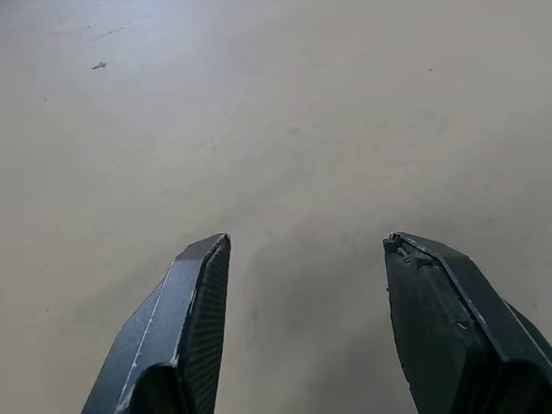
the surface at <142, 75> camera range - 184 mm
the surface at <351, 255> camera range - 119 mm
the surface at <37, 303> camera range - 119 mm
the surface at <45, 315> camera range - 116 mm
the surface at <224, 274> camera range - 86 mm
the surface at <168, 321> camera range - 63 mm
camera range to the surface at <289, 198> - 136 mm
